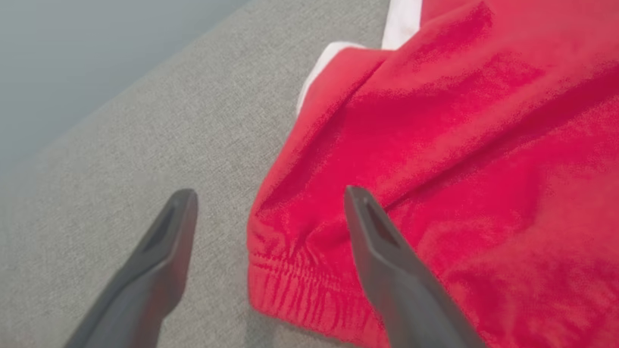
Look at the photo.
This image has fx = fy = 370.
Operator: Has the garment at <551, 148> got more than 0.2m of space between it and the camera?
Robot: no
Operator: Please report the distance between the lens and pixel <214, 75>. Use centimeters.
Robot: 22.1cm
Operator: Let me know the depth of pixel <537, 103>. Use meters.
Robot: 0.124m
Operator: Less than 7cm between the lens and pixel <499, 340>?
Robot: no
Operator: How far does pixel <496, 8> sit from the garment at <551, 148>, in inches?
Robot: 3.2in
